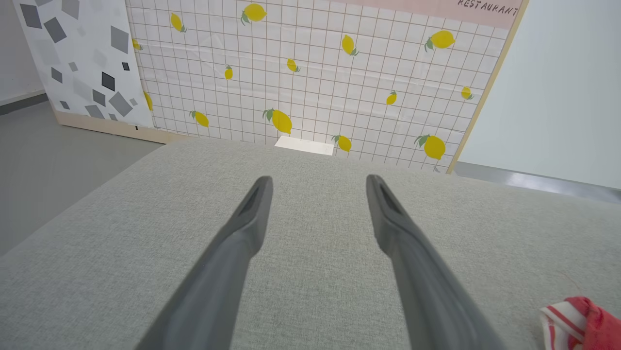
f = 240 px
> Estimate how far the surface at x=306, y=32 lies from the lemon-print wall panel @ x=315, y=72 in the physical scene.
126 millimetres or so.
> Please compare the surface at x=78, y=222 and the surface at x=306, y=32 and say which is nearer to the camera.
The surface at x=78, y=222 is closer.
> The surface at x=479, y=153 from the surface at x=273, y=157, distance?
Around 1060 millimetres.
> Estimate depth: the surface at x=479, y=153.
Around 1051 millimetres.
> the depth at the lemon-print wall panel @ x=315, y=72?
Depth: 813 millimetres.
